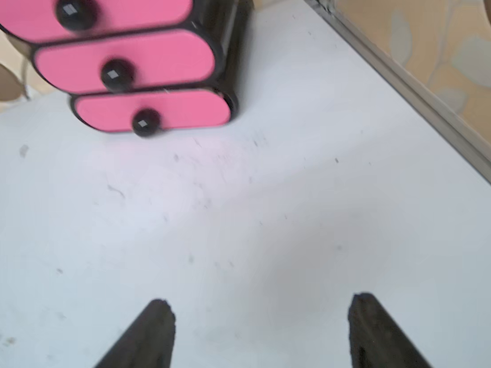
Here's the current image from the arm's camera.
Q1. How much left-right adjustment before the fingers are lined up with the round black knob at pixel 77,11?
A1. left 0.135 metres

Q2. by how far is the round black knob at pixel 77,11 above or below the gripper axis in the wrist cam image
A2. up 0.072 metres

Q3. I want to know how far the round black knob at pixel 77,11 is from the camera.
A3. 0.226 metres

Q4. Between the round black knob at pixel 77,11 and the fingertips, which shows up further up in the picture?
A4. the round black knob at pixel 77,11

